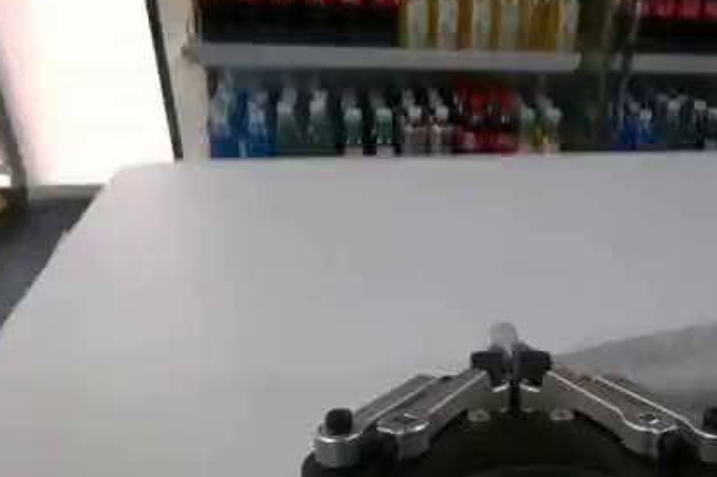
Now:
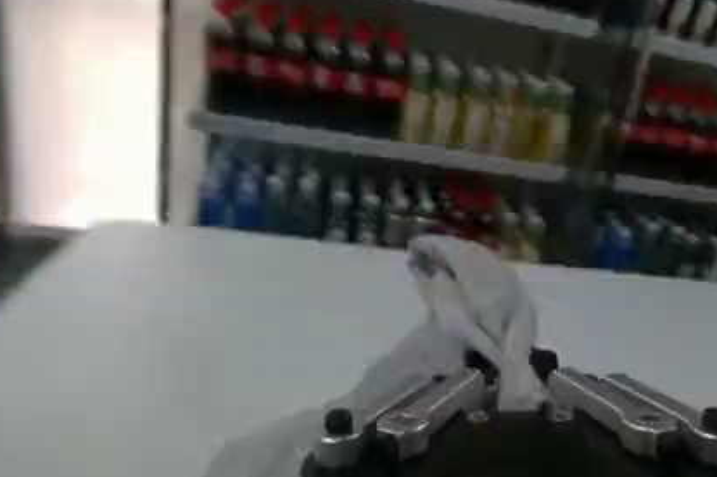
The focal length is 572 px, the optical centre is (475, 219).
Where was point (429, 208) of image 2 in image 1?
[444, 115]
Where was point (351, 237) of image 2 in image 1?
[370, 155]
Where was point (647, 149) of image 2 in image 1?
[662, 24]
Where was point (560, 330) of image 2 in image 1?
[609, 218]
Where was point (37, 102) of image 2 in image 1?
[25, 58]
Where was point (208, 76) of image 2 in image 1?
[195, 4]
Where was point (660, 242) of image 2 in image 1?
[683, 120]
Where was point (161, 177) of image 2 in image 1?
[169, 117]
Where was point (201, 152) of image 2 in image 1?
[204, 87]
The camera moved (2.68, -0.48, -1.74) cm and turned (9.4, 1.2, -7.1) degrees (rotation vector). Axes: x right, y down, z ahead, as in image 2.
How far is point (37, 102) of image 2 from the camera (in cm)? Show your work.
Match in image 1: (25, 58)
Lens distortion: small
Without the rotation = (25, 58) rotated by (-9.4, -1.2, 7.1) degrees = (41, 101)
Shift in x = 41 - 37 = 4 px, too small to triangulate
Estimated depth ≈ 171.2 cm
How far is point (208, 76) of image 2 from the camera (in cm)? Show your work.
Match in image 1: (195, 4)
Lens distortion: small
Without the rotation = (195, 4) rotated by (-9.4, -1.2, 7.1) degrees = (217, 72)
Shift in x = 217 - 208 = 9 px, too small to triangulate
Estimated depth ≈ 126.1 cm
